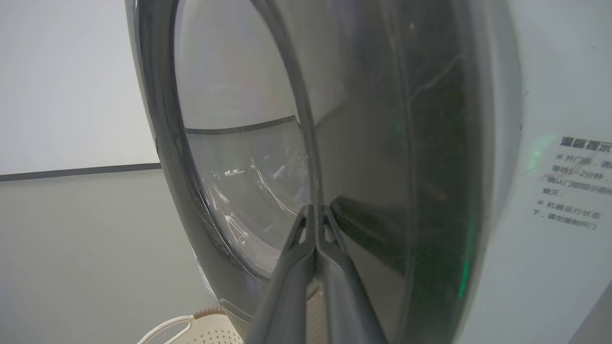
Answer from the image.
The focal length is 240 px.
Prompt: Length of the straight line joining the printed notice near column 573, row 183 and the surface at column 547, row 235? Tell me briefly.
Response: Close to 3.1 cm.

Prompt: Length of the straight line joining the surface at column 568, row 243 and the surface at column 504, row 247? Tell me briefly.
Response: Close to 2.9 cm.

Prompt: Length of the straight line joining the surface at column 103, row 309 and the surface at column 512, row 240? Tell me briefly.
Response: Close to 83.8 cm.

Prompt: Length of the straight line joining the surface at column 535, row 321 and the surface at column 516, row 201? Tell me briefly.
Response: Close to 7.9 cm.

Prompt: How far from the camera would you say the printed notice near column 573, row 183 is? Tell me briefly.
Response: Maybe 11.0 cm.

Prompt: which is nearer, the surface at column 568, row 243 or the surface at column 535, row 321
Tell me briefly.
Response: Looks like the surface at column 568, row 243.

